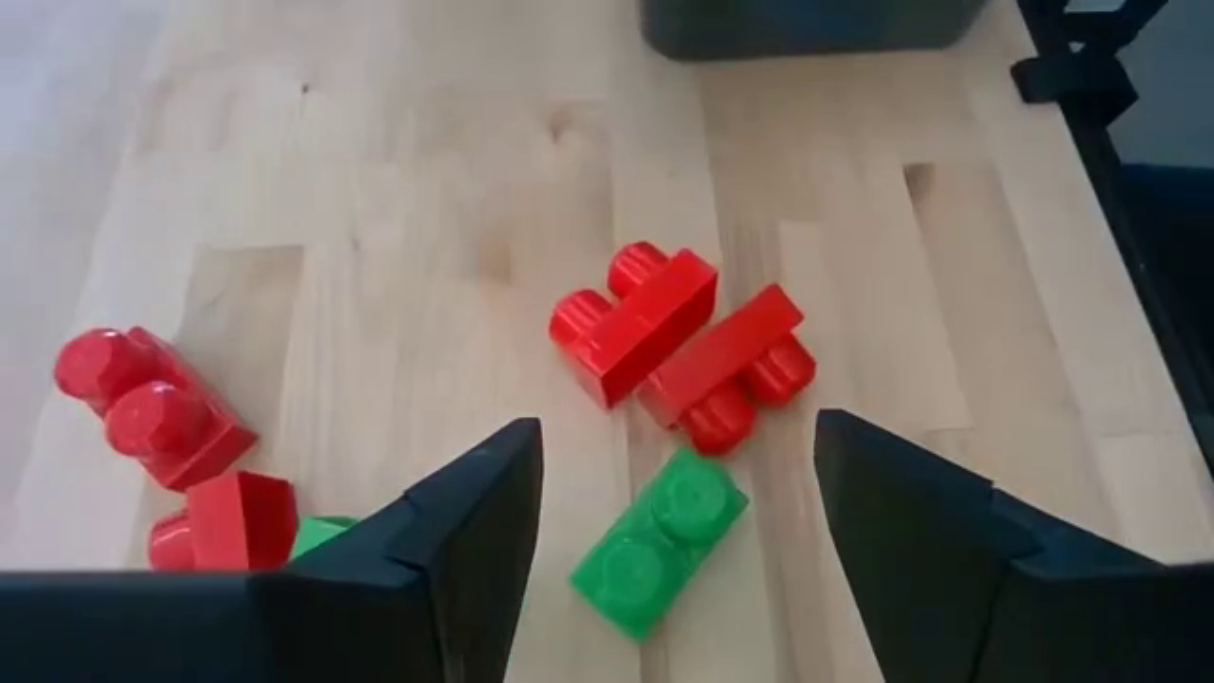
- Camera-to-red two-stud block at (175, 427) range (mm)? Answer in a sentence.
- Relative to the camera, the red two-stud block at (175, 427) sits at a depth of 210 millimetres.
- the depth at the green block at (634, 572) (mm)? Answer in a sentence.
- From the lens, the green block at (634, 572) is about 190 millimetres away.
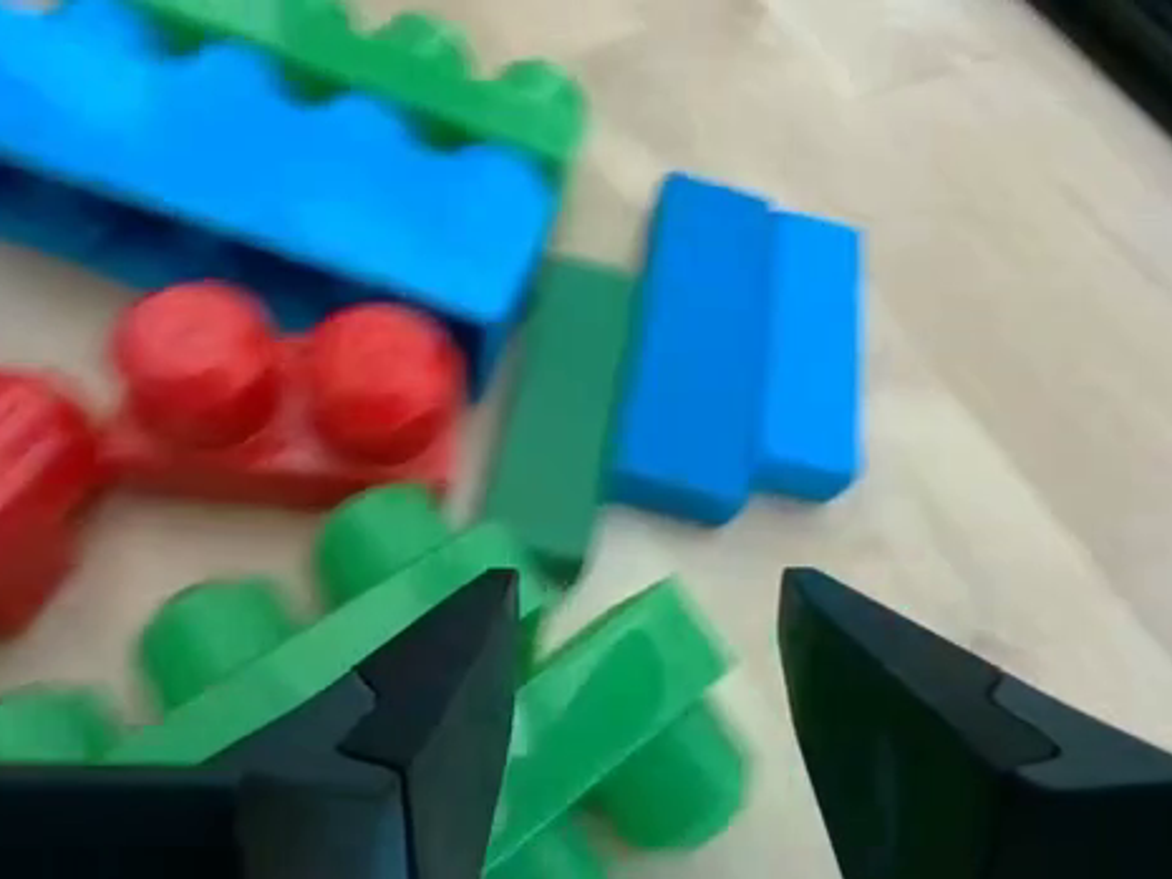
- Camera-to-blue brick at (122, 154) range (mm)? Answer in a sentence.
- Relative to the camera, the blue brick at (122, 154) sits at a depth of 161 millimetres.
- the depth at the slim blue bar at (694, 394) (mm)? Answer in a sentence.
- From the lens, the slim blue bar at (694, 394) is about 181 millimetres away.
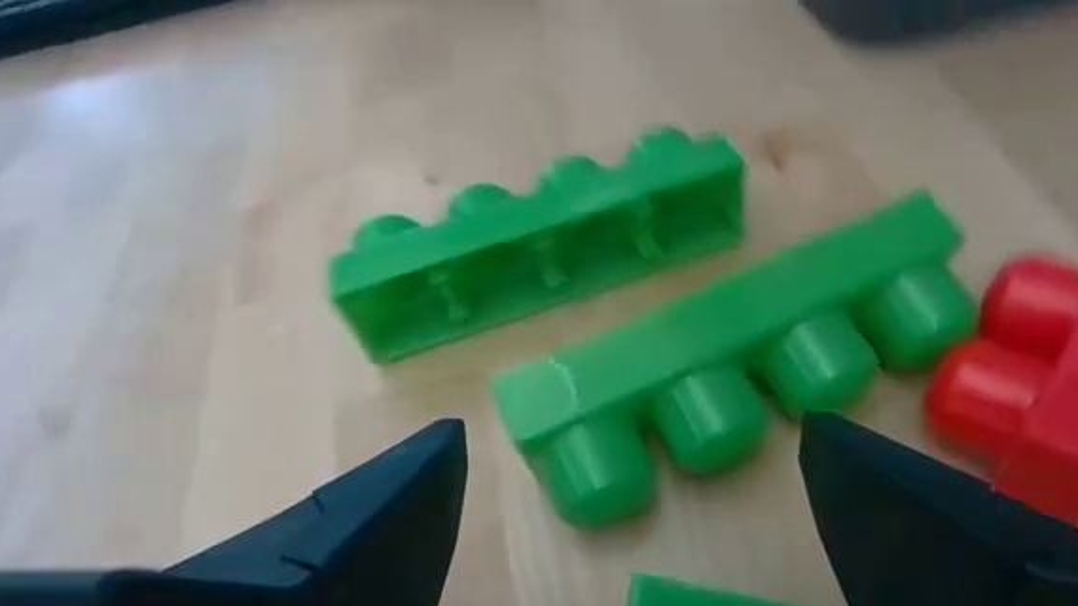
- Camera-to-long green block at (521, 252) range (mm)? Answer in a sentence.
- Relative to the camera, the long green block at (521, 252) sits at a depth of 182 millimetres.
